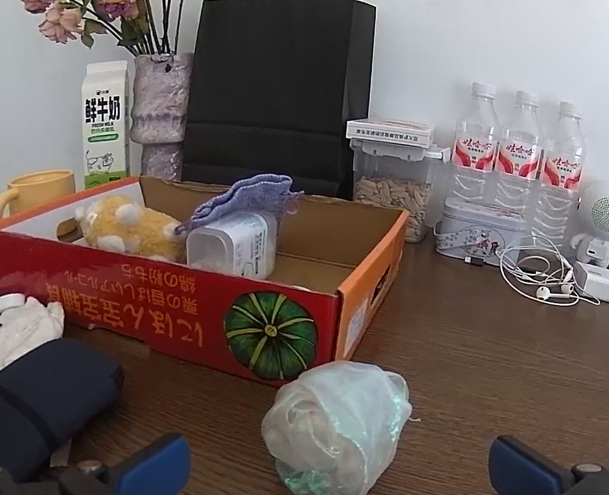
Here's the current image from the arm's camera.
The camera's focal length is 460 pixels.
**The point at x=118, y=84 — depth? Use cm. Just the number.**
66.0

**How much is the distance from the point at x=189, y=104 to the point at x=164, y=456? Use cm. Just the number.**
64.8

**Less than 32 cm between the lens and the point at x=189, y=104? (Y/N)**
N

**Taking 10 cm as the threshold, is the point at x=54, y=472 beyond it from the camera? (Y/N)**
Y

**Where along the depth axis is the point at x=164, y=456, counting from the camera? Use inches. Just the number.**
4.0

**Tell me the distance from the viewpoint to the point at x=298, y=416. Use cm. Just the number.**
18.0

